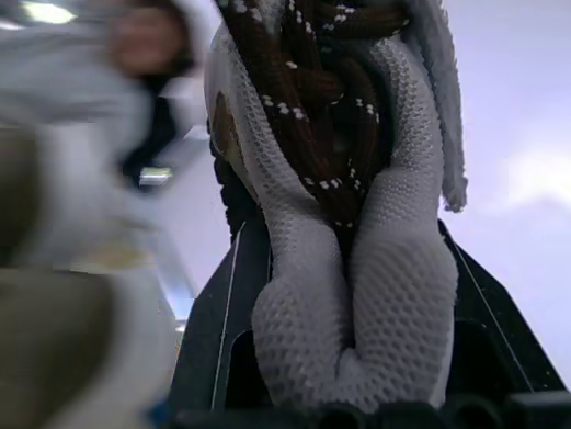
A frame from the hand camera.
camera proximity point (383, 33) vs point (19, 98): point (383, 33)
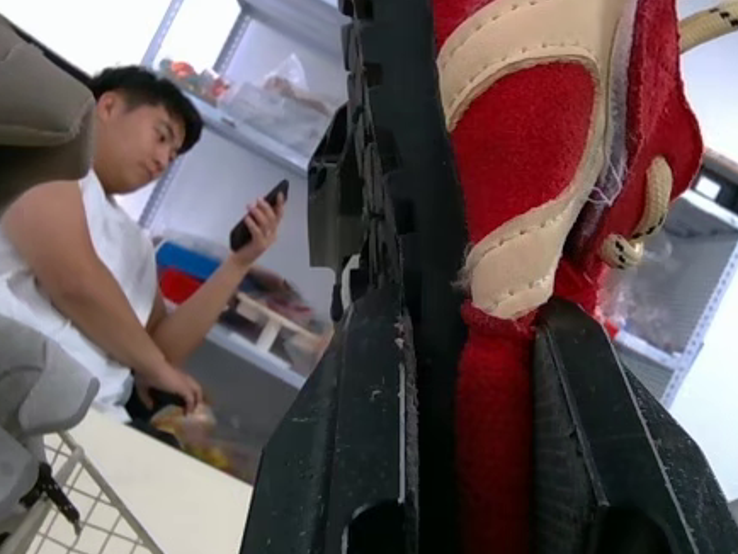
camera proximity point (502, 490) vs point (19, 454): point (502, 490)
